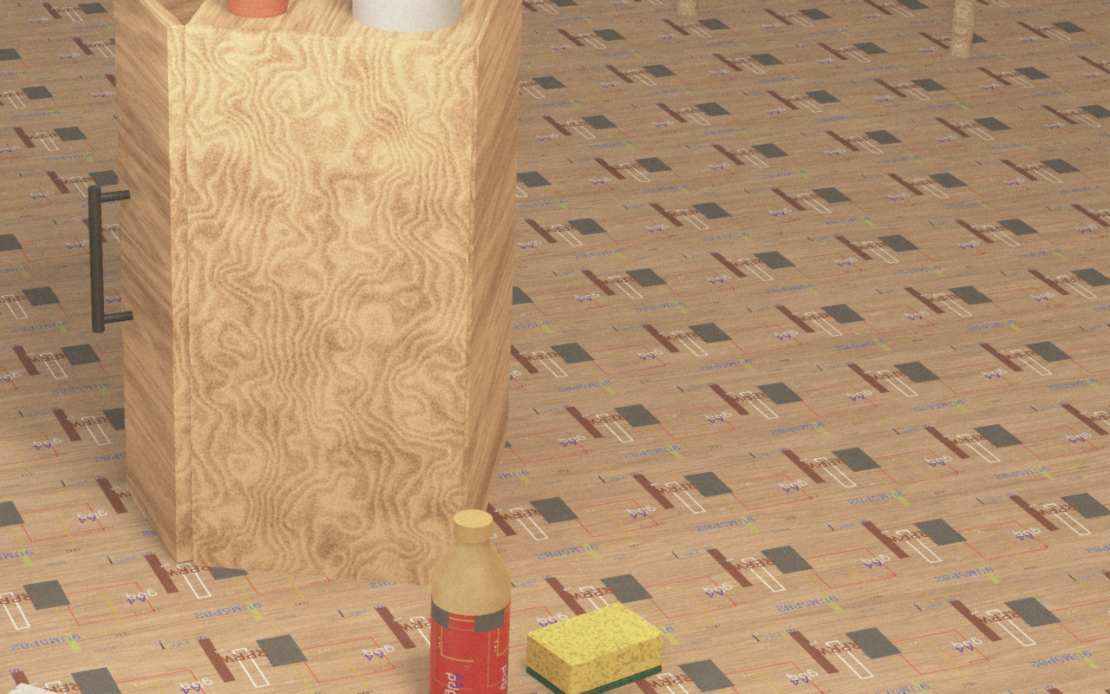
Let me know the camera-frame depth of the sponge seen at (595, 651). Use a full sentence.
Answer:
The range from the camera to the sponge seen at (595, 651) is 2.32 m.
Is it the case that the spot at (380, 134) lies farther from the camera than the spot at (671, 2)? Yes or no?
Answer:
no
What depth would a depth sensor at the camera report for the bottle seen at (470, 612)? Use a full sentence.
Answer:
Seen from the camera, the bottle seen at (470, 612) lies at a depth of 2.23 m.
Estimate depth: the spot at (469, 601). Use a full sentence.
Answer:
The estimated depth of the spot at (469, 601) from the camera is 2.23 m.
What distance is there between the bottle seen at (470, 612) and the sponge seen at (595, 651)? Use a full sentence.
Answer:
From the bottle seen at (470, 612) to the sponge seen at (595, 651) it is 0.13 m.
